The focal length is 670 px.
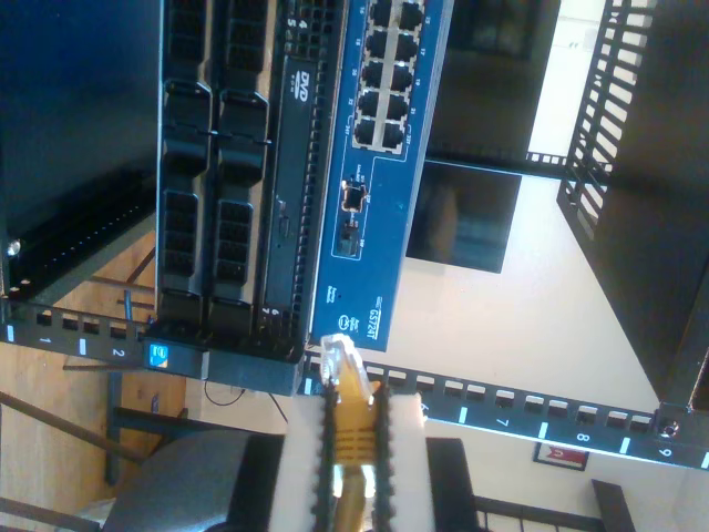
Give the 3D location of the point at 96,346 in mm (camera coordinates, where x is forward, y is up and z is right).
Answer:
(398, -49, -156)

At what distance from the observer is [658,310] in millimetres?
392

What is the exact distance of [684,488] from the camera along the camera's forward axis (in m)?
3.25

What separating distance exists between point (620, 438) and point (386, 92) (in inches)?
8.96

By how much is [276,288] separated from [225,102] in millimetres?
99

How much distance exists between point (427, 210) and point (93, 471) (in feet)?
5.35

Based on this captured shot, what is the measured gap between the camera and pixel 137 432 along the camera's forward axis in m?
2.87

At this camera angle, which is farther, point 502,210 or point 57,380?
point 502,210

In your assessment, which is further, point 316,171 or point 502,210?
point 502,210

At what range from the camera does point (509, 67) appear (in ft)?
3.33

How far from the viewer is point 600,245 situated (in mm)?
535

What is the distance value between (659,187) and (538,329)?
2.68 m

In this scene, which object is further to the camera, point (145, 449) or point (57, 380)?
point (145, 449)

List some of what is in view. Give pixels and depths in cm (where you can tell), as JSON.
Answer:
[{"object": "cable", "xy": [351, 427]}, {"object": "switch", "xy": [382, 167], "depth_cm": 34.4}]

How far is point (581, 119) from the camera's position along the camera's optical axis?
0.69 meters

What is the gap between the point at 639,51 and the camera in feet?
1.67

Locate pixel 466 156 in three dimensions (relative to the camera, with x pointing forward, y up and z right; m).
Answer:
(1.013, 0.159, 0.156)

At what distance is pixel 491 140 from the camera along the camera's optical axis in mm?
1013
